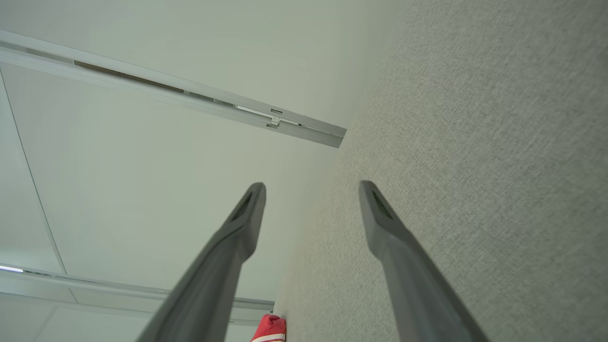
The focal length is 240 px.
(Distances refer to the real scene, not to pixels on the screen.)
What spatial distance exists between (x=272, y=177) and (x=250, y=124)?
0.21 m

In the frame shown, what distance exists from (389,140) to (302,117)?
18.99 inches

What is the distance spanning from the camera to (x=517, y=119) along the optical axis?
0.470 ft

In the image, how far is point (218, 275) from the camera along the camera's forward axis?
0.225 feet

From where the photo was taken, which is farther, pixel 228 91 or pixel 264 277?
pixel 264 277

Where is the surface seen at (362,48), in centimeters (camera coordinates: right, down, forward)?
(15.8, -32.8, 62.8)

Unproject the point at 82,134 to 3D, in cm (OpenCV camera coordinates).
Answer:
(-71.0, -11.7, 73.2)

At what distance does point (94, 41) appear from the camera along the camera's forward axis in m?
0.59

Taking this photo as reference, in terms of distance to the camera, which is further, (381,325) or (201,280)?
(381,325)

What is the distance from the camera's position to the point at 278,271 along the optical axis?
1.14 metres

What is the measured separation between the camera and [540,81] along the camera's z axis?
0.13 metres

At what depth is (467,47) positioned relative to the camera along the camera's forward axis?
0.636 feet

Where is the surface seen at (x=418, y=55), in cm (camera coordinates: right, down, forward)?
(13.0, -13.1, 26.3)

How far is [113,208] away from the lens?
0.89 metres

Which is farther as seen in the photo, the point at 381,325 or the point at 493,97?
the point at 381,325

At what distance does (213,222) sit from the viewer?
3.114ft

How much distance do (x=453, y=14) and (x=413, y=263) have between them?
10.26 inches

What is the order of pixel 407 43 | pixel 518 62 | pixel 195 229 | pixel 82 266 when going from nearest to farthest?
pixel 518 62, pixel 407 43, pixel 195 229, pixel 82 266

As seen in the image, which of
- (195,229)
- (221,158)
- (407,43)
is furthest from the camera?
(195,229)

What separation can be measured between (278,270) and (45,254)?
1.08m

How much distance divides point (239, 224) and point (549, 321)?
158mm

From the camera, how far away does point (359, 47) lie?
2.050 ft

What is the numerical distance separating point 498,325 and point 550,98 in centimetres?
13.2
